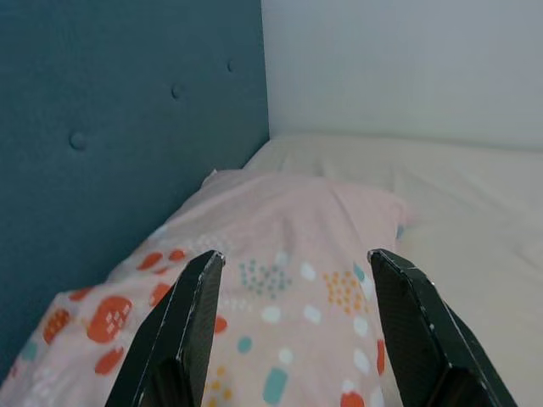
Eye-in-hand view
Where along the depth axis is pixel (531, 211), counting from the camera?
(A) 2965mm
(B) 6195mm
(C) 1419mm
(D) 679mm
(D)
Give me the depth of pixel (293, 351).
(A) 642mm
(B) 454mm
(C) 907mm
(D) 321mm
(D)
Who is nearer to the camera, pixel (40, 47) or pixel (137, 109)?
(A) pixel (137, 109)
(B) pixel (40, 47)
(B)
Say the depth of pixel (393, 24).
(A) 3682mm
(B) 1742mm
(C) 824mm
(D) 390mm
(C)
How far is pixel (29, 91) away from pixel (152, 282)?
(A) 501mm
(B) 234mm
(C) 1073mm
(B)
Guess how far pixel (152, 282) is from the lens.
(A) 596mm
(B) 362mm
(B)
